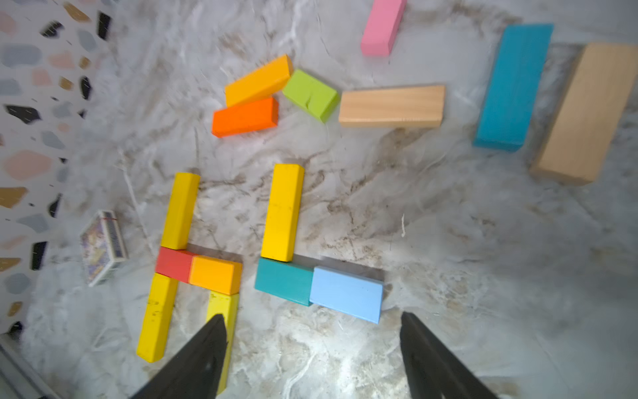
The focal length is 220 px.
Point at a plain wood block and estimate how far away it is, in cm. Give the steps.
Location: (406, 107)
Endpoints: (340, 106), (443, 106)
Span in pixels = 443 − 340 = 103 px
True span ≈ 8.9 cm
Distance = focal length × true span ÷ span in pixels = 220 × 8.9 ÷ 103 = 19.0 cm
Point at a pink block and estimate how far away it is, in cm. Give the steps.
Location: (379, 34)
Endpoints: (367, 22), (396, 31)
Span in pixels = √((396 − 367)² + (31 − 22)²) = 30 px
True span ≈ 3.1 cm
Distance = focal length × true span ÷ span in pixels = 220 × 3.1 ÷ 30 = 22.7 cm
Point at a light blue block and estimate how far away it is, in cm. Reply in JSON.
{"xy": [508, 107], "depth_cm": 16.7}
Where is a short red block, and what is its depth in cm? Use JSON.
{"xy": [173, 263], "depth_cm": 26.6}
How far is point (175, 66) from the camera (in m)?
0.36
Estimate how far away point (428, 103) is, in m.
0.19
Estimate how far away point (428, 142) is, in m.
0.20
